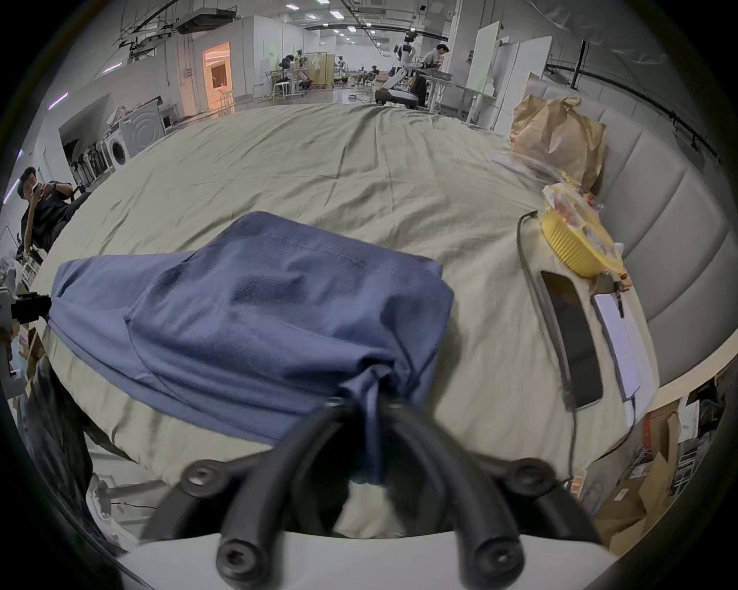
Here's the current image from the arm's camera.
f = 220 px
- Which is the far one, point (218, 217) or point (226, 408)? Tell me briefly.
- Between point (218, 217) and point (226, 408), the more distant from the lens is point (218, 217).
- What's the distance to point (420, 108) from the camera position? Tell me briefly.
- From the viewpoint of this photo, point (420, 108) is 2.785 meters away.
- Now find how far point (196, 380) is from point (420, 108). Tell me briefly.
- As the crow flies, point (420, 108) to point (196, 380) is 4.357 meters.
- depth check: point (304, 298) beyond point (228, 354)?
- yes
